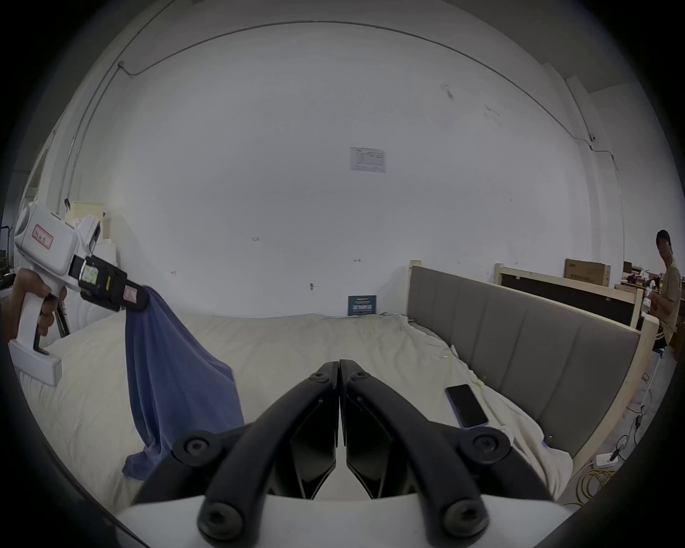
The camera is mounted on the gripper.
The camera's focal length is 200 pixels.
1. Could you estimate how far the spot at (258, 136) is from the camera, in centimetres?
101.9
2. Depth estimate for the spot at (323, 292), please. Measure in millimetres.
1210
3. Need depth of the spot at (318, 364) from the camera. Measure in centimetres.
65.9
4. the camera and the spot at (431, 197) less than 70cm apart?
No.
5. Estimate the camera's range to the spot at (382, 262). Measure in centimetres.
122.7
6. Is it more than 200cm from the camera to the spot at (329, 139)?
No.
